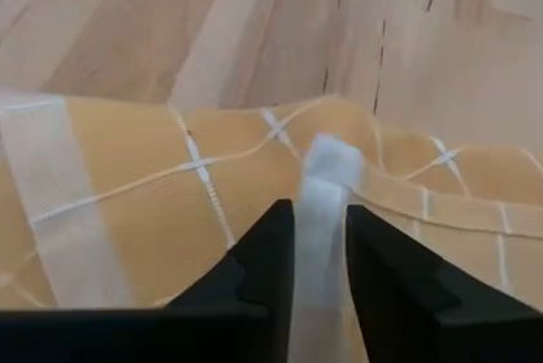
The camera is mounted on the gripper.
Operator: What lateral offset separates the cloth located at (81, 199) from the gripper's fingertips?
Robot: 7.1 centimeters to the left.
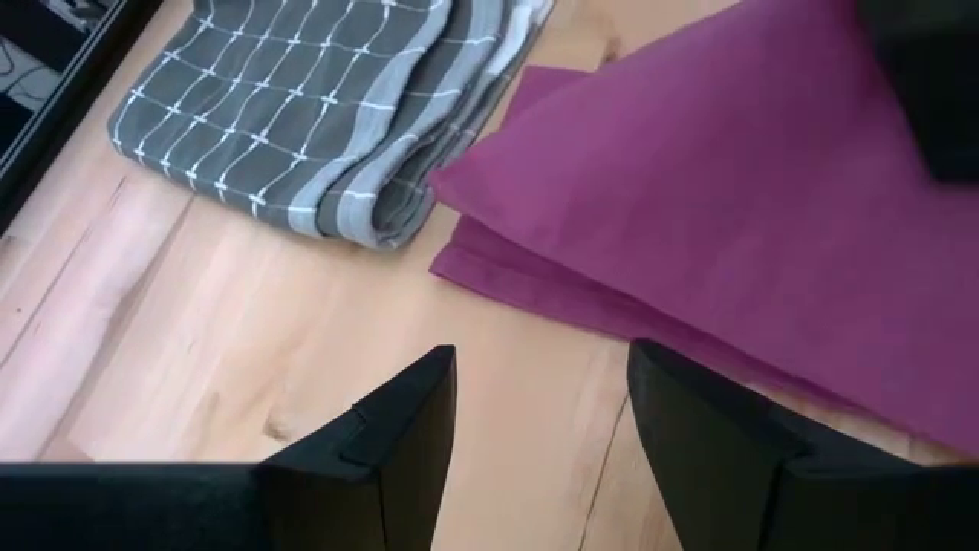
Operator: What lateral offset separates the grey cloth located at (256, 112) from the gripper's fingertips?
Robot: 14.9 centimeters to the left.
